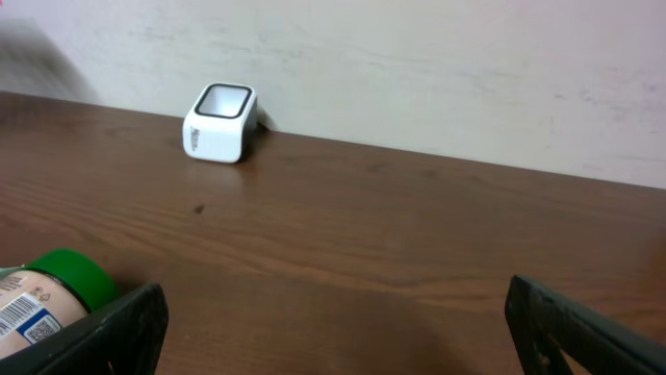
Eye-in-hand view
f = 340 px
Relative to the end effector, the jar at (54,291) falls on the left.
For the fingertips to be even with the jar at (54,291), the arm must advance 4 in.
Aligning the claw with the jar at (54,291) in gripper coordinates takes 7 in to the left and 3 in down.
